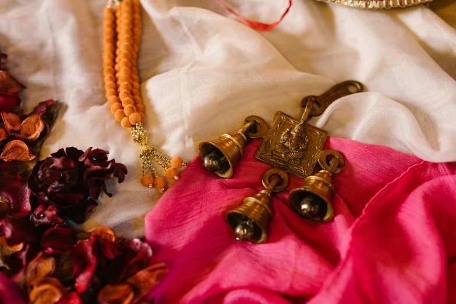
How wide is the engraved deity figure from the gripper's point of view?
Answer:
About 2.8 cm.
how big is the brass bell seen at (x=257, y=209) lengthwise
Answer:
About 7.2 cm.
the brass pendant or the brass bell seen at (x=257, y=209) nearer to camera
Answer:
The brass bell.
More than 1 cm wide: is that true of the bell loop ring seen at (x=272, y=179)? Answer yes or no.
Answer:
Yes.
Could you tell me how far apart the brass pendant seen at (x=300, y=135) and the brass bell seen at (x=257, y=209) really are?
Answer:
About 10.2 cm.
What's the biggest dimension of the engraved deity figure?
Answer:
About 4.2 cm.
Compute the depth of the dried red flower seen at (x=74, y=179) in camera coordinates.
Answer:
About 40.0 cm.
Looking at the picture, what's the actual width of the dried red flower seen at (x=74, y=179)?
Answer:
About 8.2 cm.
